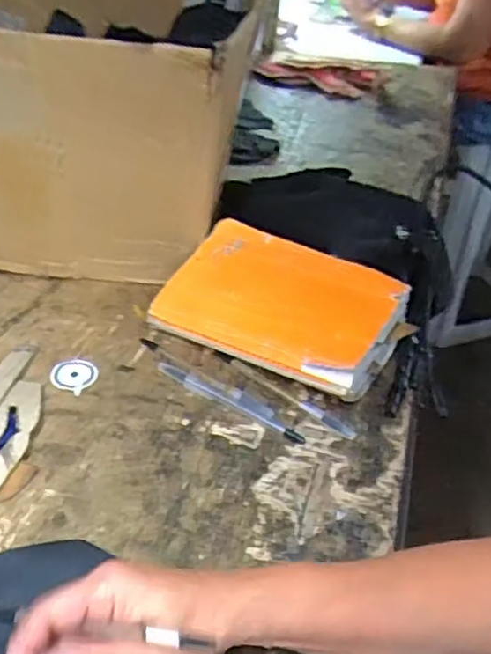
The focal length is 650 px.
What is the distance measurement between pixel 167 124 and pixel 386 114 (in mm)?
628

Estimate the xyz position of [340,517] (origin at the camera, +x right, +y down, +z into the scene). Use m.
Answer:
(0.067, 0.134, 0.453)

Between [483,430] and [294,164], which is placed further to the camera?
[483,430]

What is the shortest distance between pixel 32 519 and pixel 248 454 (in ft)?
0.55

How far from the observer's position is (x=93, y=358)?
579mm

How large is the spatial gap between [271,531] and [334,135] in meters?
0.73

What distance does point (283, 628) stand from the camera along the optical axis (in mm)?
333

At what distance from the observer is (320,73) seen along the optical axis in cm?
121.2

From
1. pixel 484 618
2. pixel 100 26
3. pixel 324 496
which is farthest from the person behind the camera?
pixel 100 26

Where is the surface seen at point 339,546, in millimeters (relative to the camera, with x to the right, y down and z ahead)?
(64, 149, 432)

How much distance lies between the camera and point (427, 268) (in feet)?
2.08

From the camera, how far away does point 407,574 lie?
0.35 meters

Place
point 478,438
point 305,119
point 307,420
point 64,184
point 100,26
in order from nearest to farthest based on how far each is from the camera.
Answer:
point 307,420 → point 64,184 → point 100,26 → point 305,119 → point 478,438

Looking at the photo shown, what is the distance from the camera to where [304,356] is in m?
0.54

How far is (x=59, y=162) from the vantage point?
0.59 meters

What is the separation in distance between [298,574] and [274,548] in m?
0.09

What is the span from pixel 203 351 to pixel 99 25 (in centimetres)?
53.1

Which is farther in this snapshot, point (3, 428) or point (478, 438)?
point (478, 438)

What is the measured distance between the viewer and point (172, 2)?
0.83m

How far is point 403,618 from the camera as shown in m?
0.34

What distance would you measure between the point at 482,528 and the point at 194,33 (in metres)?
1.33

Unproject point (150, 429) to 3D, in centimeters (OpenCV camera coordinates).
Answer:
(-7.7, 8.3, 51.2)

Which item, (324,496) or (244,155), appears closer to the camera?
(324,496)
